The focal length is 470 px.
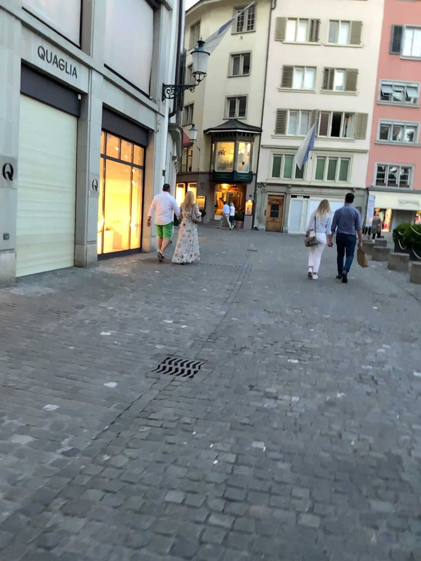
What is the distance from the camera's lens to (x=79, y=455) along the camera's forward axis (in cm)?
244

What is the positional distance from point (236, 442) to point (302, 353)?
1.96 metres

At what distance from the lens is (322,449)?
2617 mm

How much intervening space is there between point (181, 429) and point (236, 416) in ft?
1.32

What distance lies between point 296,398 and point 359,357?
137 centimetres

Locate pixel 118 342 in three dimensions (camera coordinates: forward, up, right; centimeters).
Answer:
(448, -65, -87)

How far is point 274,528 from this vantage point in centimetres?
194

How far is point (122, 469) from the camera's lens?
234cm

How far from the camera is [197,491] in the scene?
2178mm

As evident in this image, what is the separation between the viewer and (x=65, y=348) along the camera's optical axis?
4141 mm

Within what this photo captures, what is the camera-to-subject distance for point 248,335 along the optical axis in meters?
4.98

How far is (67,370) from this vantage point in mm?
3645

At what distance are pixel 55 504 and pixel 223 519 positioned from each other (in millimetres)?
742

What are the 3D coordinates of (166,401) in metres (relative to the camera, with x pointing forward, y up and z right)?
(3.21, -0.87, -0.30)

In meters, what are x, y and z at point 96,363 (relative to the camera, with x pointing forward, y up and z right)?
(3.85, -0.74, -0.93)

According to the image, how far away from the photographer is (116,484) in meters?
2.20

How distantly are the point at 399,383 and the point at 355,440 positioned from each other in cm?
126
